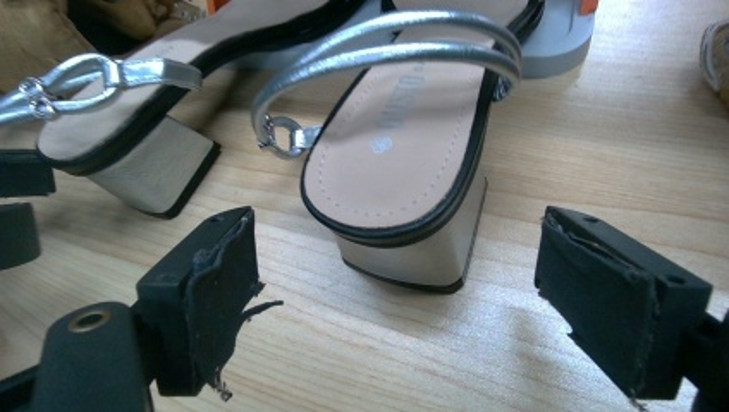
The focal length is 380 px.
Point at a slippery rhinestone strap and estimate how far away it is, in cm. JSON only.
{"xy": [33, 102], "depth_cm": 14.5}
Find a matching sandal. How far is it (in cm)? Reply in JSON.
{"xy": [392, 179], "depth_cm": 11.0}
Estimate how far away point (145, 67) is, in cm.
15.2
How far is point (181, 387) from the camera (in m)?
0.068
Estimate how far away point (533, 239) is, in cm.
14.2
